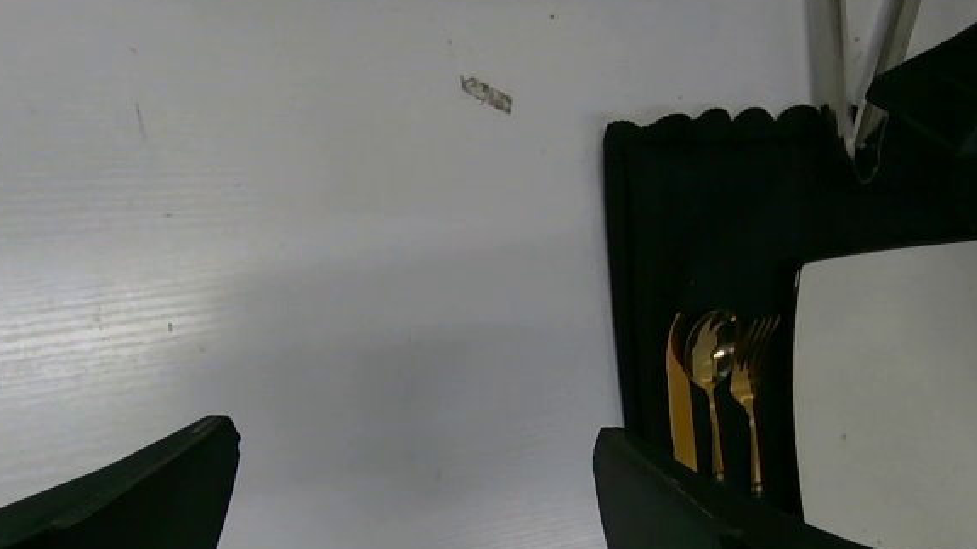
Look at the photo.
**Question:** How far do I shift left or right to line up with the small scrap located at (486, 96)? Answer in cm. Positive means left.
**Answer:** -3.0

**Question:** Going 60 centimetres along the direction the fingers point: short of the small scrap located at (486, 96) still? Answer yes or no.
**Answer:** no

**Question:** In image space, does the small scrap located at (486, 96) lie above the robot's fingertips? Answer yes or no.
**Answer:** yes

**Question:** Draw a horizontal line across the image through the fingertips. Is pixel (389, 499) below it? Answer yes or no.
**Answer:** yes

